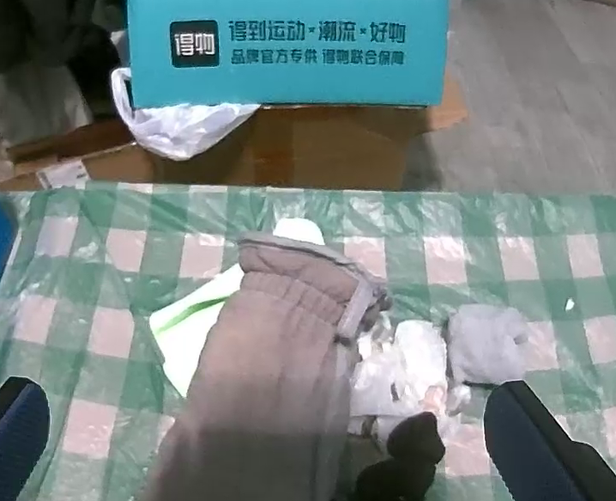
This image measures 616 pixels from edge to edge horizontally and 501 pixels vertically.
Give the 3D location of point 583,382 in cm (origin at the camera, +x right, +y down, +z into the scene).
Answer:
(19.4, 9.2, 32.8)

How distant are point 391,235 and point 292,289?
0.481 ft

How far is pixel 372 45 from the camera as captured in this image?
0.528m

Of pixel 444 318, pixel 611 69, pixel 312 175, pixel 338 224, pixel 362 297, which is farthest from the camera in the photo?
pixel 611 69

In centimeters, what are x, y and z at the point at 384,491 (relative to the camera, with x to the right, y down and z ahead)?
(4.2, 12.6, 25.8)

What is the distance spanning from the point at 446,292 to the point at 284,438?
0.172m

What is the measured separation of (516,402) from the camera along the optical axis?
0.096 metres

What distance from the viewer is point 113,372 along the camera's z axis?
32.1cm

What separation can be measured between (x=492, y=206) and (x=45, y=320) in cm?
33.8

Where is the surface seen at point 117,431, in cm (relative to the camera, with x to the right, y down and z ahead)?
(-11.6, 11.3, 29.9)

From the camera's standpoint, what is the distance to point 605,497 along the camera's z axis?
67 millimetres

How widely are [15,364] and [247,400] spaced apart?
175mm

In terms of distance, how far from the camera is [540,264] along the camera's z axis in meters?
0.377

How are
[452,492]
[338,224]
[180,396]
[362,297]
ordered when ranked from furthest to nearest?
[338,224], [180,396], [452,492], [362,297]

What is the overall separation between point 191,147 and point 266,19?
0.525 ft

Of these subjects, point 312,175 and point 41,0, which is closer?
point 41,0

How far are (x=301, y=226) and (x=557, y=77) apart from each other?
1.094m

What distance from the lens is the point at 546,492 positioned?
0.261 feet

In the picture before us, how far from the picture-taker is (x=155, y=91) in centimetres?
54.0

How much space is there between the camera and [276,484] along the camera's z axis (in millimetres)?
251

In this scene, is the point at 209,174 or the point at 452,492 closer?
the point at 452,492

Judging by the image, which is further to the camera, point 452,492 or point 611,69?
point 611,69

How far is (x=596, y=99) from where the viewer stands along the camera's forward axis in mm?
1135
